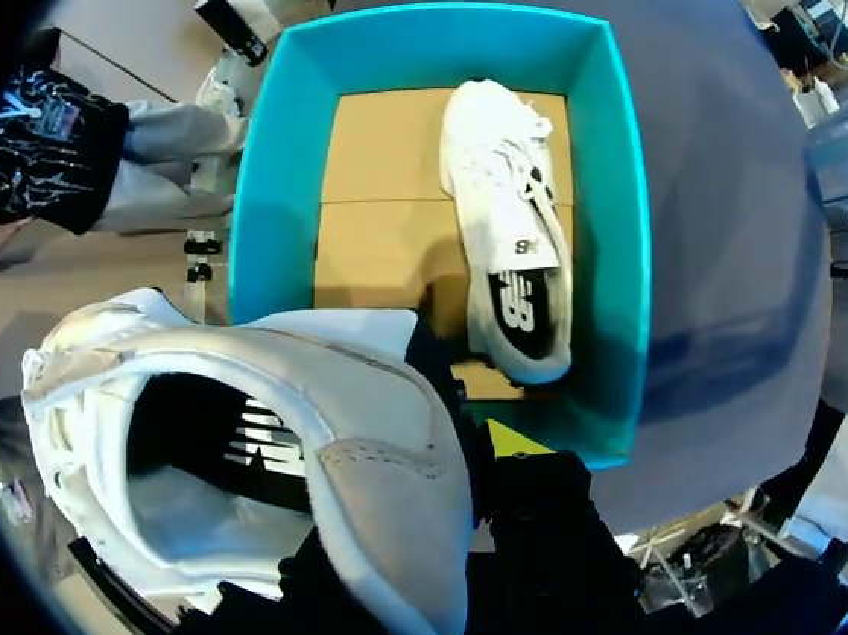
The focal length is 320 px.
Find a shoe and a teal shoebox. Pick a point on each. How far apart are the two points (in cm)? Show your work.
Shoe: at (496, 161), depth ≈ 23.7 cm
Teal shoebox: at (418, 44), depth ≈ 24.0 cm
Difference across the image ≈ 15.7 cm
Depth difference = 24.0 − 23.7 = 0.3 cm
Straight-line distance = √(difference across the image² + depth difference²) = √(15.7² + 0.3²) = 15.7 cm
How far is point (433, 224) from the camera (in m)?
0.327
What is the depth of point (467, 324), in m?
0.307
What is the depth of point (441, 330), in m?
0.329
